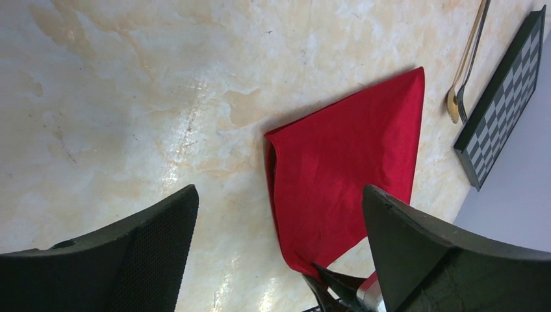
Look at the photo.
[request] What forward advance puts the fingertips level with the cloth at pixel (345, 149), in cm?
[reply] 12.2 centimeters
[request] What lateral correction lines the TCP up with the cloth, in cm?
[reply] right by 7.1 centimeters
